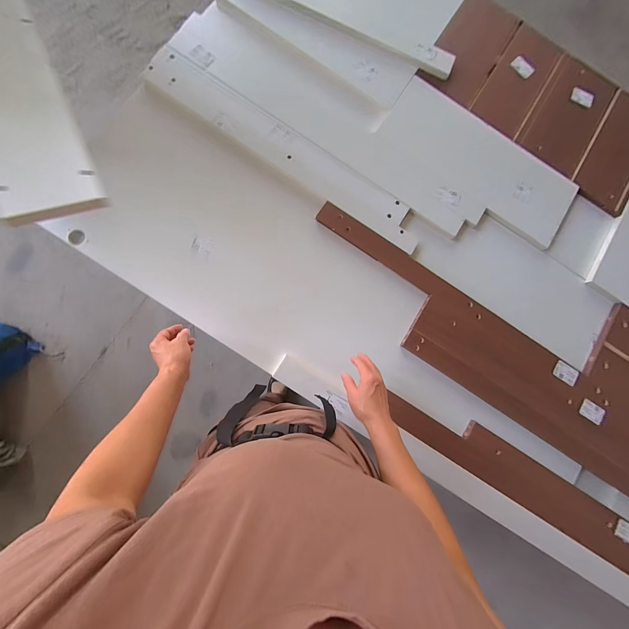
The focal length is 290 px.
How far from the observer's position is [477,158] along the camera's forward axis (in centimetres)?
79.5

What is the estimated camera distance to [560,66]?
2.743ft

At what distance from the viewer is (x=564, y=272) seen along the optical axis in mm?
777

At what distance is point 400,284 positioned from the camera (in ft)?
2.348

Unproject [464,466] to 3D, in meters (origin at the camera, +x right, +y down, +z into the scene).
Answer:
(0.356, 0.361, 0.682)

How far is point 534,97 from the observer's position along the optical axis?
81.9cm

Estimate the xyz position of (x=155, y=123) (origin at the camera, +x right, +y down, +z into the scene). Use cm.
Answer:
(-32.6, -39.1, 59.0)

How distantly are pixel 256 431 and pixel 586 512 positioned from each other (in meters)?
0.856

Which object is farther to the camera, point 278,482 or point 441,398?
point 441,398

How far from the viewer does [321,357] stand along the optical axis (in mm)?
745

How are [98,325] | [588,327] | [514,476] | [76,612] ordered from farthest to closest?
[98,325]
[588,327]
[514,476]
[76,612]

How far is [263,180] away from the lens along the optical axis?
699 millimetres

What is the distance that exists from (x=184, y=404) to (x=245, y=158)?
110.2 cm

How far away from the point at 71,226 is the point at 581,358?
1300mm

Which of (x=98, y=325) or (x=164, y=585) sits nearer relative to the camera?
(x=164, y=585)

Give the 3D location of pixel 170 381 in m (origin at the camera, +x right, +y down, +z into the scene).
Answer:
(-0.237, 0.110, 0.473)

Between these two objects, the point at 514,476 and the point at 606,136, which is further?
the point at 606,136

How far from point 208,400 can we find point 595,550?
1366mm

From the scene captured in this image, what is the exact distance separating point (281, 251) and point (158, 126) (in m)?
0.356

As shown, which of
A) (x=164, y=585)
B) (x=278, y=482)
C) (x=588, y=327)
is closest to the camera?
(x=164, y=585)

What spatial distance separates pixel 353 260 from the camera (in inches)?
28.71

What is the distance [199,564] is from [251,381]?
4.185 feet

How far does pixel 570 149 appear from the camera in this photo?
833mm
